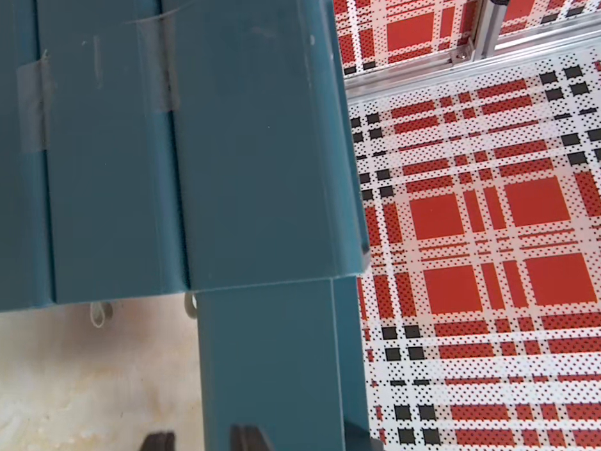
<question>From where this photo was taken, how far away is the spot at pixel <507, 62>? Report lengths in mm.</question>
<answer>834</answer>
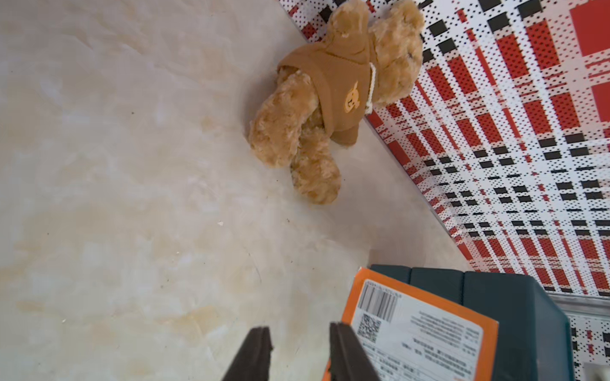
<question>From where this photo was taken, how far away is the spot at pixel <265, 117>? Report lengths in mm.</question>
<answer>328</answer>
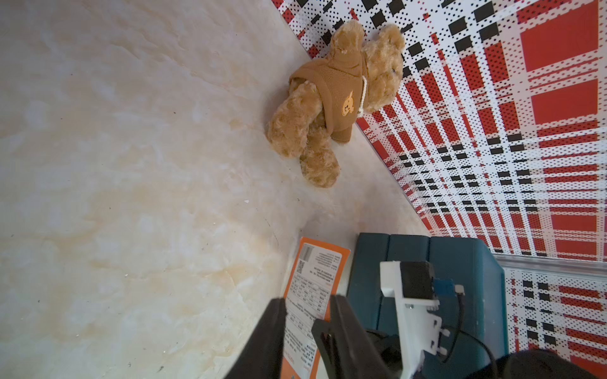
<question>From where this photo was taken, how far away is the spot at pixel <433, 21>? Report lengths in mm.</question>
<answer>357</answer>
